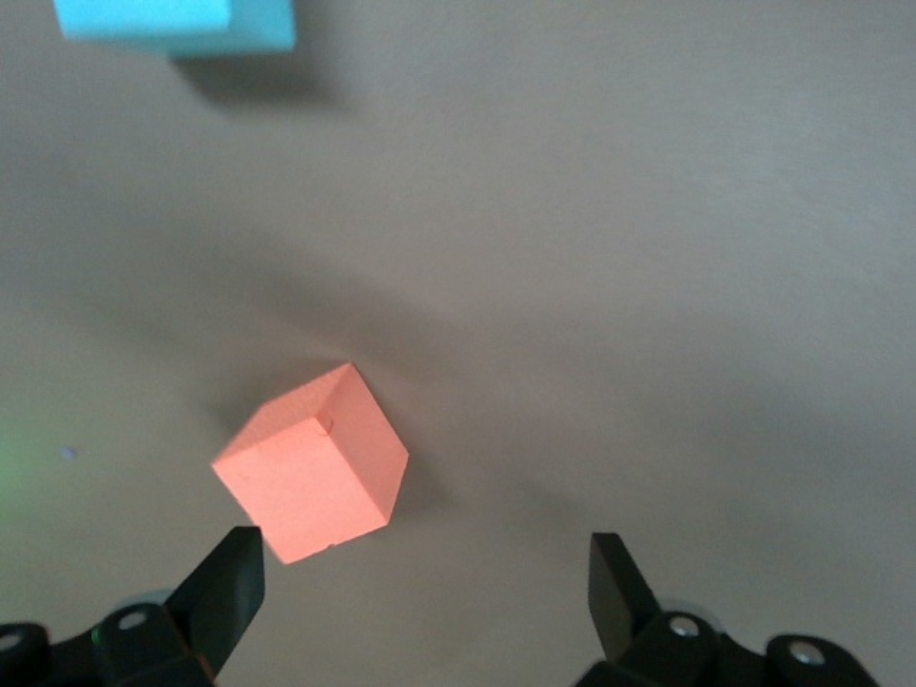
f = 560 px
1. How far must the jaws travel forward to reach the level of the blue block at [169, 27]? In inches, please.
I'd say 1.4 in.
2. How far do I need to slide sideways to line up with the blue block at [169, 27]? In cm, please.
Probably 8.9 cm left.
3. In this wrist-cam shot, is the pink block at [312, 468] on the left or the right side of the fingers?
I'm going with left.
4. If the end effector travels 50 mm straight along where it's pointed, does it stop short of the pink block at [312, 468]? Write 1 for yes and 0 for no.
1
